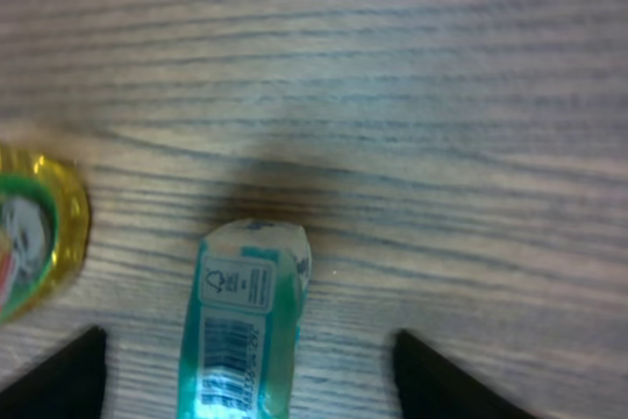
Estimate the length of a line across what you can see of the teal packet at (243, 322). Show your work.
True span: about 2.7 cm
Edges: (187, 313), (298, 331)
Span in the image = sqrt((298 - 187)^2 + (331 - 313)^2) = 112 px
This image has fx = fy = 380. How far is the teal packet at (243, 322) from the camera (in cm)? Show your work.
Depth = focal length * true span / span in the image = 380 * 2.7 / 112 = 9.2 cm
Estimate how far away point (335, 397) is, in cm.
14.3
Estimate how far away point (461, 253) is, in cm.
13.4
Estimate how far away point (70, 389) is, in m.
0.073
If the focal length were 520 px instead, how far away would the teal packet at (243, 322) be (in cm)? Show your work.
Depth = focal length * true span / span in the image = 520 * 2.7 / 112 = 12.5 cm
